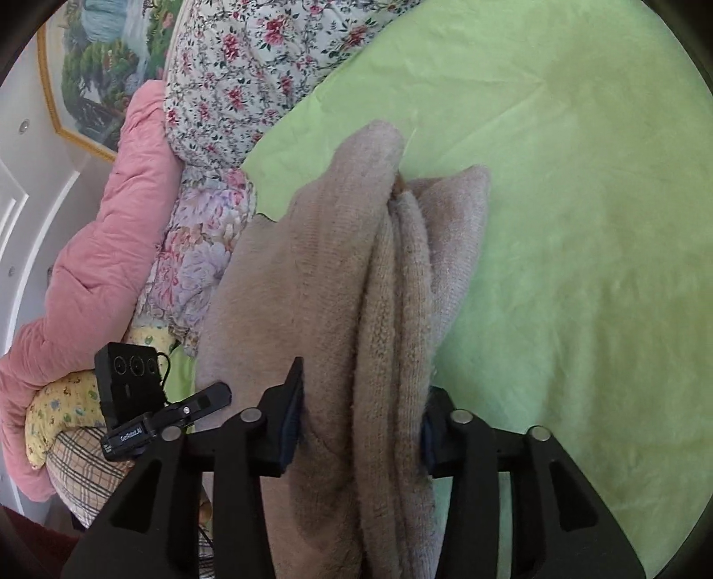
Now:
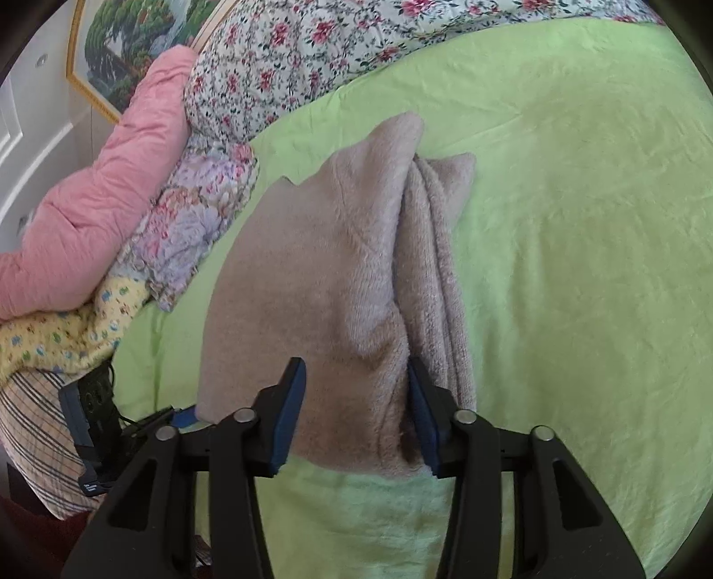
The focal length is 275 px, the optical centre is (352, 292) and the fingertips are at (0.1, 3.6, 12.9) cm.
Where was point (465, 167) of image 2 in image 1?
[471, 197]
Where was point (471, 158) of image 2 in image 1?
[480, 175]
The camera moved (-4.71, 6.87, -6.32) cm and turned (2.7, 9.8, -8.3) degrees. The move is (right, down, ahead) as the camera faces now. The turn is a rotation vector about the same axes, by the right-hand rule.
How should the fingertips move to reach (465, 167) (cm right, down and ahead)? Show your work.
In image 1: (471, 197)
Lens distortion: too large to triangulate
Depth ≈ 19.9 cm
Right of the camera ≈ 9.5 cm
Down from the camera ≈ -10.5 cm
From the fingertips = (right, down, depth) − fingertips = (9.5, -10.5, 19.9) − (0.1, 3.6, 12.9) = (9.4, -14.1, 7.0) cm
If I closed now, would that point be between the fingertips? no
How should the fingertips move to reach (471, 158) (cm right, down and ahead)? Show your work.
In image 1: (480, 175)
Lens distortion: too large to triangulate
Depth ≈ 20.6 cm
Right of the camera ≈ 10.5 cm
Down from the camera ≈ -11.9 cm
From the fingertips = (right, down, depth) − fingertips = (10.5, -11.9, 20.6) − (0.1, 3.6, 12.9) = (10.4, -15.5, 7.7) cm
If I closed now, would that point be between the fingertips? no
